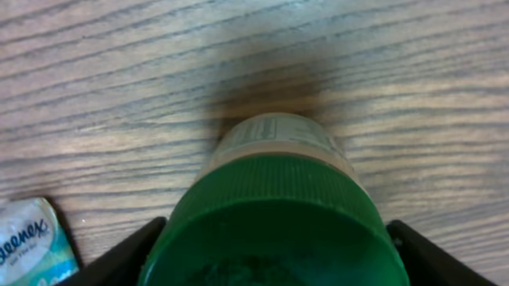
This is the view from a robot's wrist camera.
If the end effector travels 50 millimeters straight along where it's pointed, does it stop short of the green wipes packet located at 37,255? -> no
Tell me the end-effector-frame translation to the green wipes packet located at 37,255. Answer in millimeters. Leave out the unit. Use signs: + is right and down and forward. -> (-114, 38, 24)
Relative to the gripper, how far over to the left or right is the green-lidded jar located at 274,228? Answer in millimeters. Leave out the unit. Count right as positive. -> -2
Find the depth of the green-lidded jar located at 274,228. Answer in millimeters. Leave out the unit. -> 61
